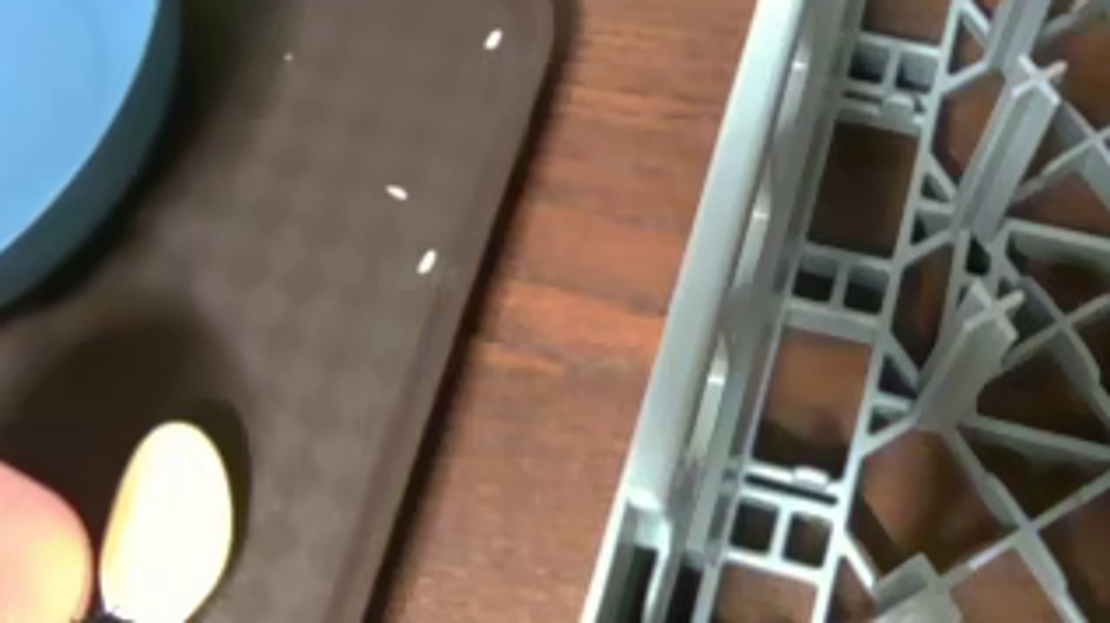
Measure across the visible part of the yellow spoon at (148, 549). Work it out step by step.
Real size ≈ 3.2 cm
Opposite edges: (108, 538), (222, 570)
Size in the image = √((222 − 108)² + (570 − 538)²) = 118 px
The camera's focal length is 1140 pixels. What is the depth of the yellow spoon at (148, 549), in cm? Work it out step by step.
Distance = focal length × real size ÷ size in the image = 1140 × 3.2 ÷ 118 = 30.9 cm
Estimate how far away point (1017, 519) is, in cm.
27.2
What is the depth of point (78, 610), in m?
0.291
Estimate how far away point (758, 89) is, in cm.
22.8
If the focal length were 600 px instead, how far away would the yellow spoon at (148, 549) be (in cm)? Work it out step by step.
Distance = focal length × real size ÷ size in the image = 600 × 3.2 ÷ 118 = 16.3 cm
